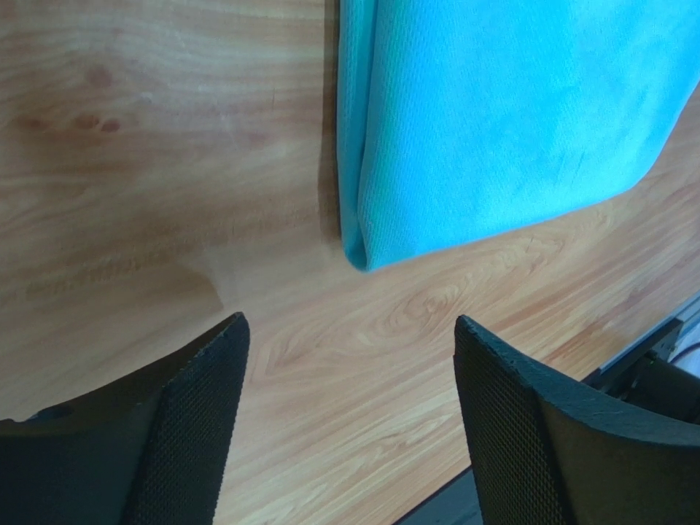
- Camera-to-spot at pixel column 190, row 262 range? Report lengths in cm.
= 14.4
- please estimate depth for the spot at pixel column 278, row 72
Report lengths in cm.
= 13.7
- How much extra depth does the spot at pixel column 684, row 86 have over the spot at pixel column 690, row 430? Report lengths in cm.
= 17.9
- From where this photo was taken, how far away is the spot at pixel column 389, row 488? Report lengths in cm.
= 28.3
